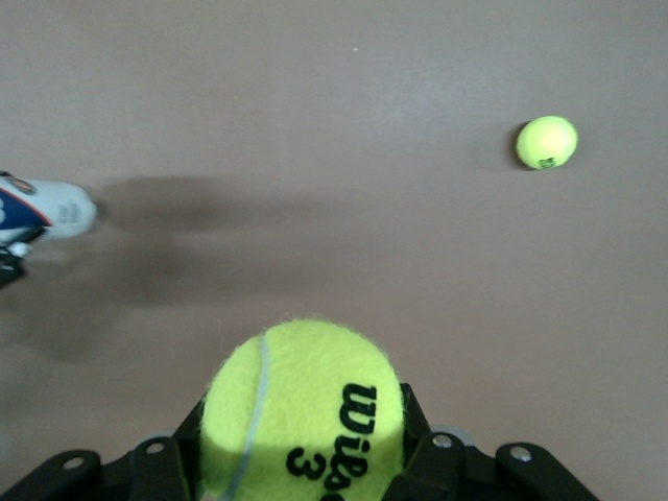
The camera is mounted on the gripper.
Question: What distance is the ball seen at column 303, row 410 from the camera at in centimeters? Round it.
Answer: 11 cm

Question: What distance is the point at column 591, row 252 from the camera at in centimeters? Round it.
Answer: 59 cm

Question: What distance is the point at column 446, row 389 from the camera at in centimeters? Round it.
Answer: 65 cm

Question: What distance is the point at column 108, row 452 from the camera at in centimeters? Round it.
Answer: 71 cm

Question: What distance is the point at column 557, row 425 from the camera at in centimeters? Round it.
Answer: 66 cm

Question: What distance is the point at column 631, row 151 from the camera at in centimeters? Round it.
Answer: 55 cm

